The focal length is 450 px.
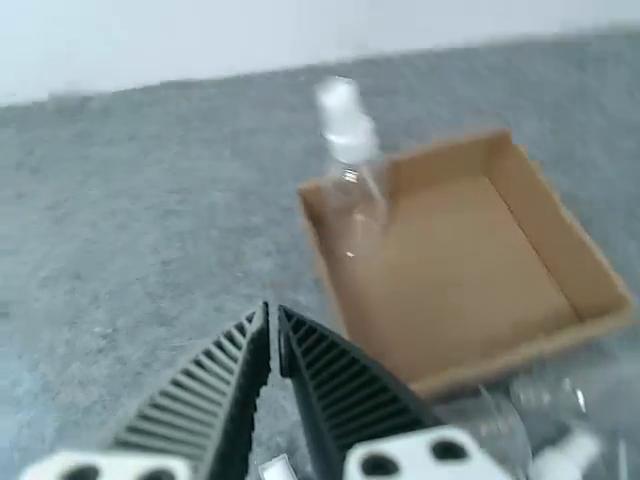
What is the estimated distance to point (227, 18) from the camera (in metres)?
0.442

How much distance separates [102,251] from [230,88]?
208 millimetres

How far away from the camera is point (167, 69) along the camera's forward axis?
47.2cm

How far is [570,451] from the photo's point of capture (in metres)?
0.280

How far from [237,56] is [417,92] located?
7.61 inches

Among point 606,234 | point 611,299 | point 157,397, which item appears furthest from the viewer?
point 606,234

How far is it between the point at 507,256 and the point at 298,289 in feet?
0.546

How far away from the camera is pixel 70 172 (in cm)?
40.6

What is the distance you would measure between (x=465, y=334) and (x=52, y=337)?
304mm

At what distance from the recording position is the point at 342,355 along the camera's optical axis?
102 mm

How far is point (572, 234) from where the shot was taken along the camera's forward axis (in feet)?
1.052

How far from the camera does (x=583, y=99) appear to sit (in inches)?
17.65

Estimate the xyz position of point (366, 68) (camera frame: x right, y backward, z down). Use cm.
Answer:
(5.1, -48.5, -18.9)

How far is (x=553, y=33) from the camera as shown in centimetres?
49.3

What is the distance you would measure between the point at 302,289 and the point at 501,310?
150 mm

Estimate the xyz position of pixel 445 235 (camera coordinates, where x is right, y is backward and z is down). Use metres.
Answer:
(0.104, -0.368, -0.007)

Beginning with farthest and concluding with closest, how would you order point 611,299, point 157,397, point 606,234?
1. point 606,234
2. point 611,299
3. point 157,397

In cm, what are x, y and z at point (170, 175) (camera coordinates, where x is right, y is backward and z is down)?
(-13.3, -40.4, -6.2)

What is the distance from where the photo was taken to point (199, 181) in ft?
1.315

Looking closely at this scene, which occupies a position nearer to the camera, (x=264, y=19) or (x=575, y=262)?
(x=575, y=262)

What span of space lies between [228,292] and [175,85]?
0.235m

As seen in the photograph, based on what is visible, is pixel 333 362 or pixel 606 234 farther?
pixel 606 234

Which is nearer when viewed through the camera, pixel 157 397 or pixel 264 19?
pixel 157 397
